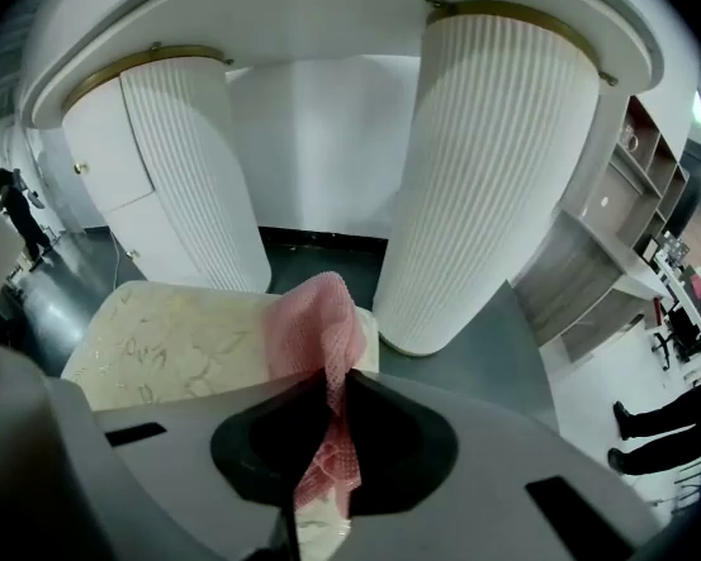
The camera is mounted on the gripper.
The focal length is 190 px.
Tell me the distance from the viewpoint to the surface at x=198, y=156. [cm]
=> around 26.6 centimetres
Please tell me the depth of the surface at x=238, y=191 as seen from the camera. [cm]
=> around 41.8 centimetres
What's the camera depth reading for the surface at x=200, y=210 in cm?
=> around 32.6 centimetres
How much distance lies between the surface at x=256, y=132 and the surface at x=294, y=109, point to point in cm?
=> around 16.4 centimetres
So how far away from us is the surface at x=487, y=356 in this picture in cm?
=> around 56.0 centimetres
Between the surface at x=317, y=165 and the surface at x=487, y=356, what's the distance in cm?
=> around 89.4 centimetres
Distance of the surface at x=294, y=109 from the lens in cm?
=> around 47.8 centimetres
